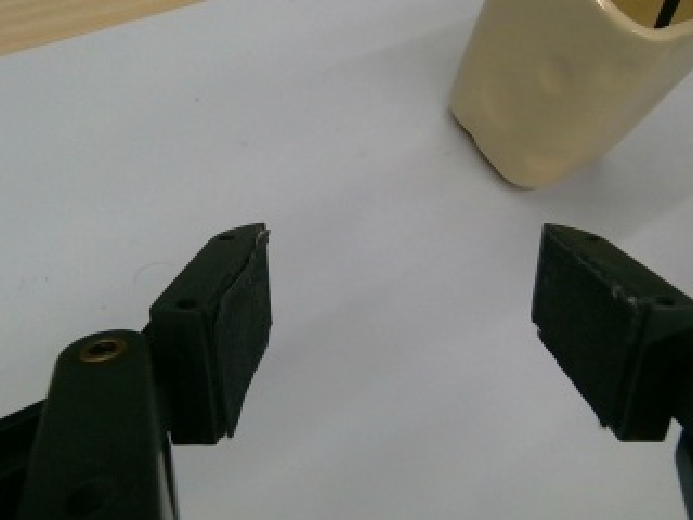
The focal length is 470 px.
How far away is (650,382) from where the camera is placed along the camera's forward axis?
73mm

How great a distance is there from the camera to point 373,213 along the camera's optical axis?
25.0 cm

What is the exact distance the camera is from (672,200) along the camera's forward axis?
0.902ft

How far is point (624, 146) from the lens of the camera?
0.288m

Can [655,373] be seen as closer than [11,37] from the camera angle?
Yes

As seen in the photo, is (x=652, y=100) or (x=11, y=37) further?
(x=11, y=37)

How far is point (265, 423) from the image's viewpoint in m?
0.203

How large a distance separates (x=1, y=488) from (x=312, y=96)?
0.251 meters

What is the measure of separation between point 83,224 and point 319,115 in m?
0.135

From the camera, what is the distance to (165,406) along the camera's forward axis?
0.234ft

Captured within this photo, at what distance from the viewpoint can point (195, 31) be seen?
11.41 inches

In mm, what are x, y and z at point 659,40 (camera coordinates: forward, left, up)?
(164, -114, 80)

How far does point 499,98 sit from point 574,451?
0.174 meters

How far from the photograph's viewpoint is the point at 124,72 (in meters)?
0.271

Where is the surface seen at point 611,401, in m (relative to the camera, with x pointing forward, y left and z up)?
(0.077, -0.045, -0.024)

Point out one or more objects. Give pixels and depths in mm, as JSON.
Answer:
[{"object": "cup", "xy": [568, 89], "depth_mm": 195}]

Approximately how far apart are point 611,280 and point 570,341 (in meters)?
0.017

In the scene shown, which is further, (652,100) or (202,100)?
(202,100)
